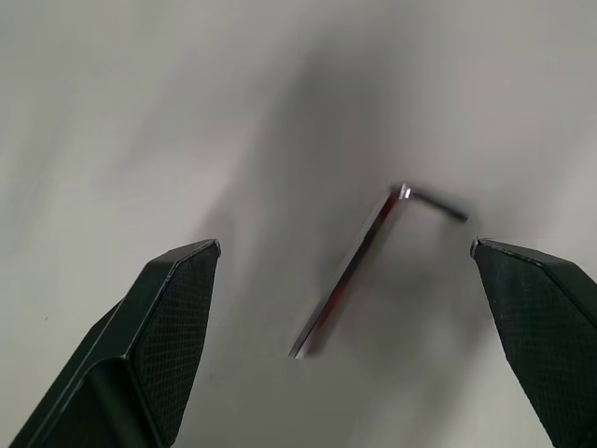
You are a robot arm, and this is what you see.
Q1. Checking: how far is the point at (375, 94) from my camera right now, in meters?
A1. 0.137 m

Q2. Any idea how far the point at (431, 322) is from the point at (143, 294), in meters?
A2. 0.086 m

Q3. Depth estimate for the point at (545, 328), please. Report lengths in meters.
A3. 0.071 m

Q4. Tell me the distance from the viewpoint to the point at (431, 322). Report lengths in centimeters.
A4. 11.4 cm

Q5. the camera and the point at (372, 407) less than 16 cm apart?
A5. yes

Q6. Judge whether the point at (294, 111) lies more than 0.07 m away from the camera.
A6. yes

